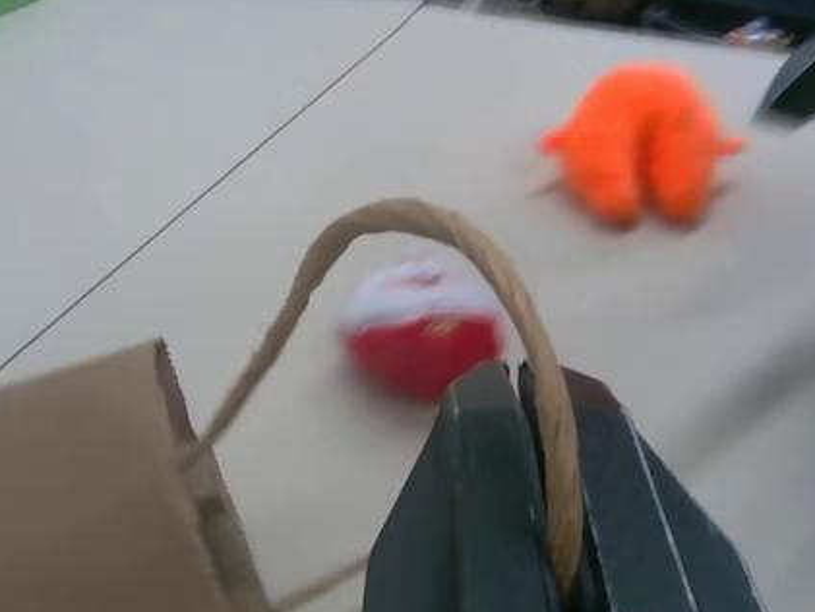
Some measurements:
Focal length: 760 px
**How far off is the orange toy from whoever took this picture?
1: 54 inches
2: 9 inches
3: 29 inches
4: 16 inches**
4: 16 inches

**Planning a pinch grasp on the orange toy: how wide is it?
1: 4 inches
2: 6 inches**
1: 4 inches

